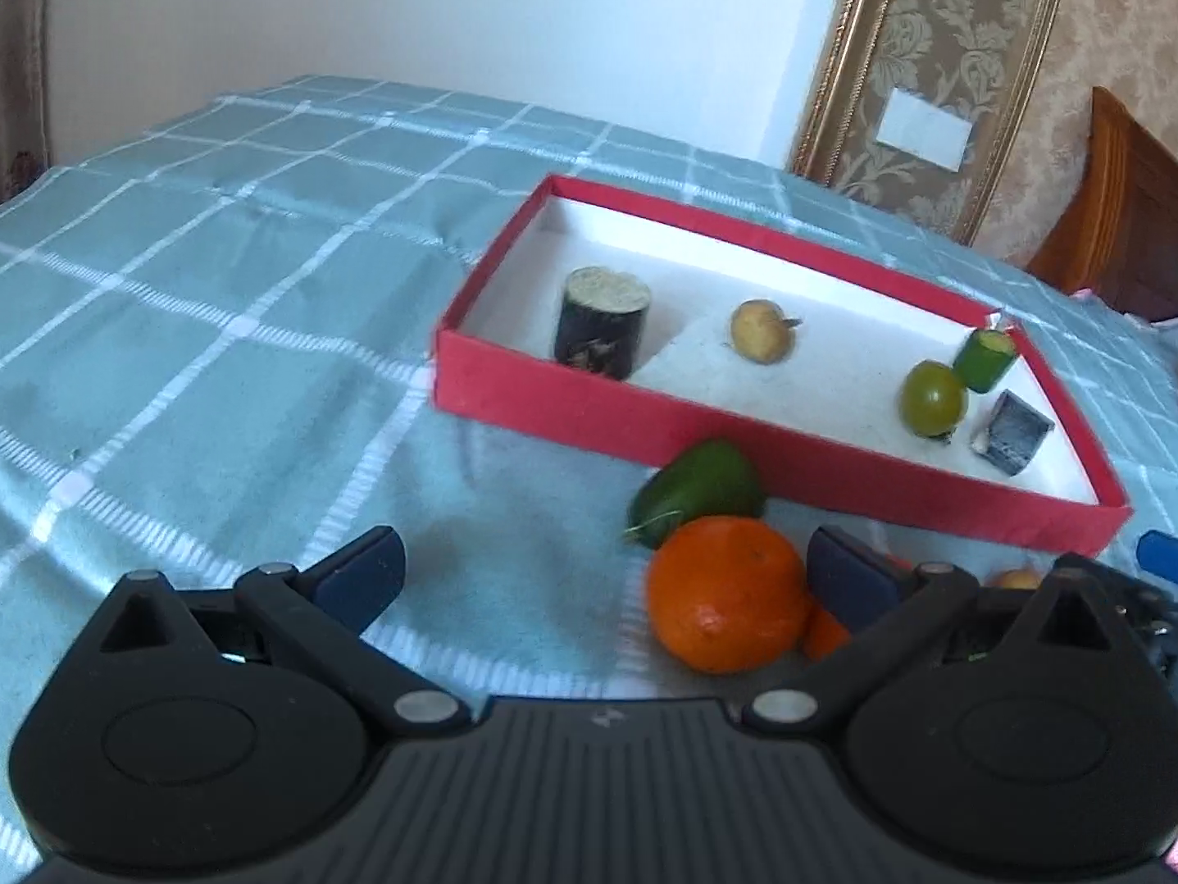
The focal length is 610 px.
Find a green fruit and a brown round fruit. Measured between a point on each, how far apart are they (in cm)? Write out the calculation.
Green fruit: at (700, 491), depth: about 17.4 cm
Brown round fruit: at (758, 331), depth: about 26.8 cm
Gap in the image plane: about 6.8 cm
Depth gap = 26.8 - 17.4 = 9.4 cm
Total distance = sqrt(gap in the image plane^2 + depth gap^2) = sqrt(6.8^2 + 9.4^2) = 11.6 cm
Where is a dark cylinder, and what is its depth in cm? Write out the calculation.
Location: (602, 322)
Edges: (560, 309), (641, 331)
Size in the image = sqrt((641 - 560)^2 + (331 - 309)^2) = 84 px
Real size: about 3.2 cm
Depth = focal length * real size / size in the image = 610 * 3.2 / 84 = 23.2 cm
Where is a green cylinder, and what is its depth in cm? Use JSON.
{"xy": [984, 360], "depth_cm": 30.7}
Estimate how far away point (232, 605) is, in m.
0.08
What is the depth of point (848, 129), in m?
0.79
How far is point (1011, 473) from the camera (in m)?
0.26
